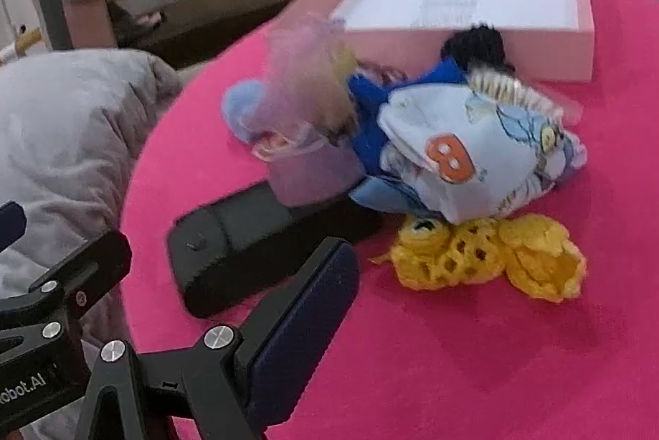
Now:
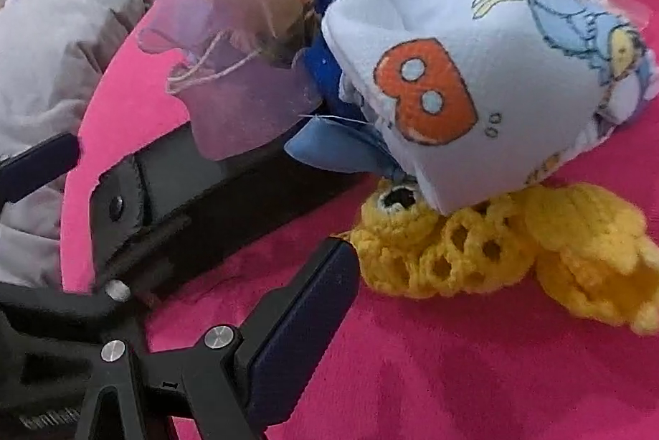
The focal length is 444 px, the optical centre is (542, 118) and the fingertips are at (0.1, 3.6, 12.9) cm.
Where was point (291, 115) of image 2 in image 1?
[350, 177]
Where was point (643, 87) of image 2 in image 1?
[568, 159]
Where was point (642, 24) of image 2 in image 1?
[576, 117]
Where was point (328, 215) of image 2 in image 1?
[368, 245]
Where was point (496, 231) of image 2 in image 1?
[482, 243]
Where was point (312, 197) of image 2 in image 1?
[357, 232]
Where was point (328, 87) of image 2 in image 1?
[372, 161]
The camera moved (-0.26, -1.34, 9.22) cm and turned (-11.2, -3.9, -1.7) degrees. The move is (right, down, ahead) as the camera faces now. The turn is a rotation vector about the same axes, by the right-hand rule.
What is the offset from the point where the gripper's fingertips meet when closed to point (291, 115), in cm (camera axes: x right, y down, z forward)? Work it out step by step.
In image 1: (350, 177)
Lens distortion: too large to triangulate
Depth by eye: about 13.5 cm
Right of the camera: about -8.6 cm
Down from the camera: about -0.1 cm
Offset = (right, down, depth) - fingertips = (-8.6, -0.1, 13.5) - (0.1, 3.6, 12.9) = (-8.7, -3.7, 0.6) cm
Between the fingers? no
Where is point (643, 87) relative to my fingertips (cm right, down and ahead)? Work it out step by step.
In image 1: (568, 159)
Lens distortion: small
With the camera's turn undone = (568, 159) rotated by (11.2, 3.9, 1.7) degrees = (599, 73)
Parallax in x = 599 - 643 = -44 px
Pixels from centre = 599 - 542 = 57 px
Depth = (focal length * move right - pixels from centre * move ahead) / parallax = (444 * (-0.26) - 57 * 9.22) / (-44) = (-115.44 - 525.54) / (-44) = -640.98 / (-44) = 14.6 cm
Right of the camera = (x - centre x) * depth / focal length = (643 - 542) * 14.6 / 444 = 3.3 cm
Down from the camera = (y - centre y) * depth / focal length = (87 - 118) * 14.6 / 444 = -1.0 cm
Offset = (right, down, depth) - fingertips = (3.3, -1.0, 14.6) - (0.1, 3.6, 12.9) = (3.2, -4.6, 1.7) cm
Between the fingers? no
